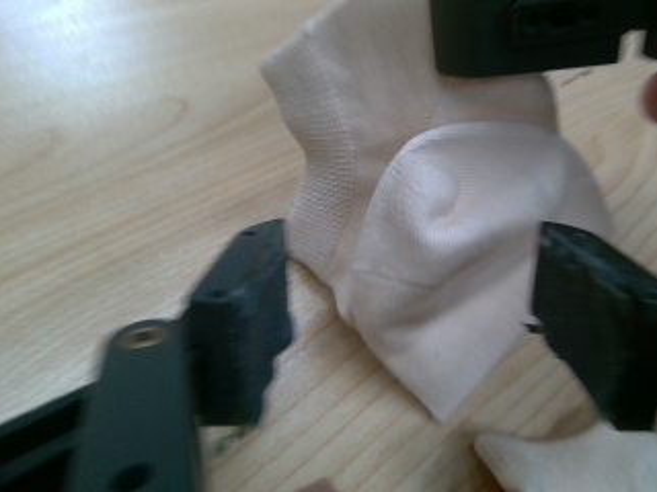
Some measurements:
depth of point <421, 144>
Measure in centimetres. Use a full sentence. Point <421, 144> has a depth from the camera of 11.5 centimetres.
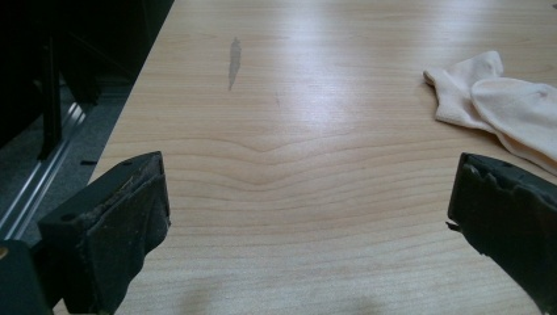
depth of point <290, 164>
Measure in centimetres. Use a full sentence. Point <290, 164> has a depth from the camera of 16.4 centimetres.
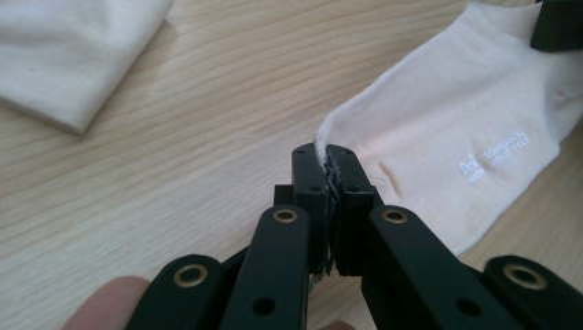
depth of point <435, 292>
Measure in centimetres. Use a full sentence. Point <435, 292> has a depth from the camera of 5.1 centimetres.
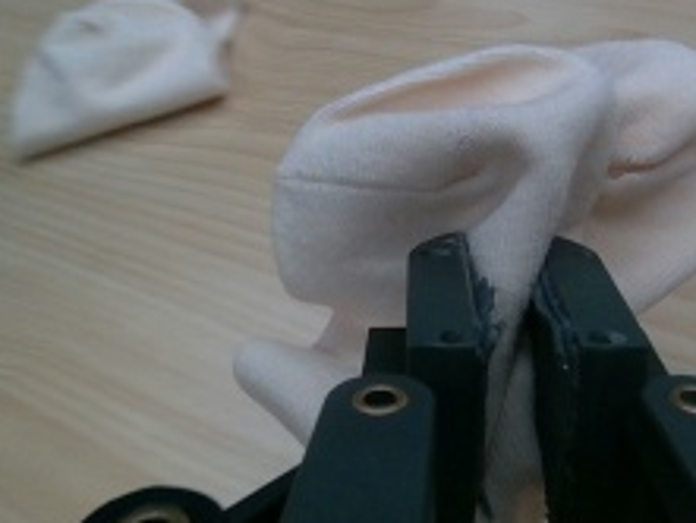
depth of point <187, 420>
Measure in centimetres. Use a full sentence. Point <187, 420> has a depth from the camera of 18.8 centimetres.
